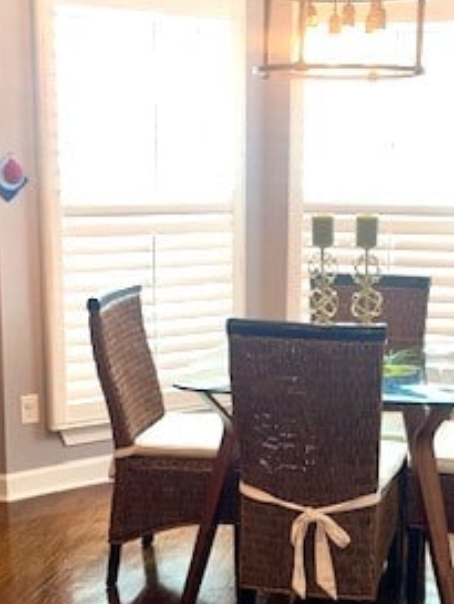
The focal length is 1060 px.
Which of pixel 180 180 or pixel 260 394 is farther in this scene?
pixel 180 180

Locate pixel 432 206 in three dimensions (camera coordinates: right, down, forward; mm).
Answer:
(929, -427, 4784)

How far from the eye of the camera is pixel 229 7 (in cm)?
481

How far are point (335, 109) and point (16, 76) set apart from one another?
1.41m

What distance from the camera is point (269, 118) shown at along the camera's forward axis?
498cm

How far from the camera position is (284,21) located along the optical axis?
16.1 feet

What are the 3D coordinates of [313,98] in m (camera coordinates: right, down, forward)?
(0.40, -0.92, 4.89)

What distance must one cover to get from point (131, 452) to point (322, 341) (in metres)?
0.97

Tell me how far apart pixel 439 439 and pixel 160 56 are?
2.16 m

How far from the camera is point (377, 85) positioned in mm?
4704

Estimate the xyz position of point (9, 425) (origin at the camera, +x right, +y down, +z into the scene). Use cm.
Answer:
(-92, 53, 456)

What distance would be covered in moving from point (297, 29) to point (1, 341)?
2054 mm

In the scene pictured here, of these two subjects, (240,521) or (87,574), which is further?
(87,574)

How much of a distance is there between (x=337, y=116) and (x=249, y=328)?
86.4 inches

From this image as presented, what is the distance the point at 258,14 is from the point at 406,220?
1.15m

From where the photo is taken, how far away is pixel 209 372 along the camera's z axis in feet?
11.6

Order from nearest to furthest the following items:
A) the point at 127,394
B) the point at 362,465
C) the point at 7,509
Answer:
the point at 362,465 < the point at 127,394 < the point at 7,509

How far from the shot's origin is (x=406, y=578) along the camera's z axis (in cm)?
360

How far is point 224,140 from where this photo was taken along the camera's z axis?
4.89 metres

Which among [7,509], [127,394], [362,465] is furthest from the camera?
[7,509]

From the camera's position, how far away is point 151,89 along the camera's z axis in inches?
184

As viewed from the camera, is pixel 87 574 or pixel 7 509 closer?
pixel 87 574

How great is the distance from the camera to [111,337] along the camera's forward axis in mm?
3529
